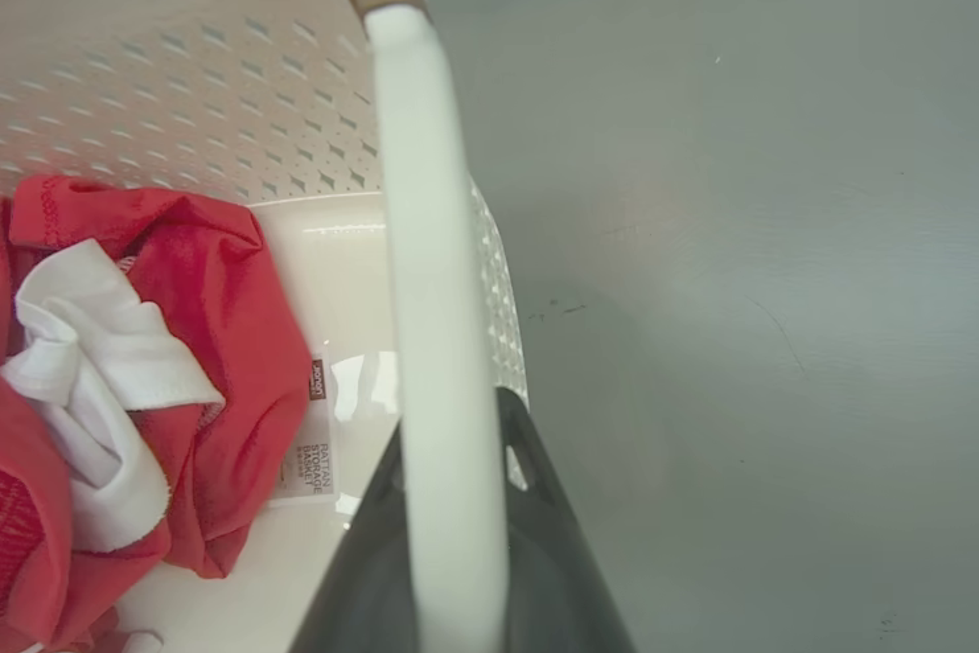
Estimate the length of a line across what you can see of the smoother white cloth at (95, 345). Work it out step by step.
Actual size ≈ 8.4 cm
Endpoints: (56, 254), (166, 510)
Size in pixels = sqrt((166 - 56)^2 + (510 - 254)^2) = 279 px
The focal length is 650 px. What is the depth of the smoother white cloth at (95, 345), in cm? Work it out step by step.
Depth = focal length * actual size / size in pixels = 650 * 8.4 / 279 = 19.6 cm
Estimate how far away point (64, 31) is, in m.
0.155
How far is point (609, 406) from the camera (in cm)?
35.3
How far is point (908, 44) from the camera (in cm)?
33.3
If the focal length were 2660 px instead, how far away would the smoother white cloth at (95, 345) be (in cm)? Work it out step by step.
Depth = focal length * actual size / size in pixels = 2660 * 8.4 / 279 = 80.1 cm
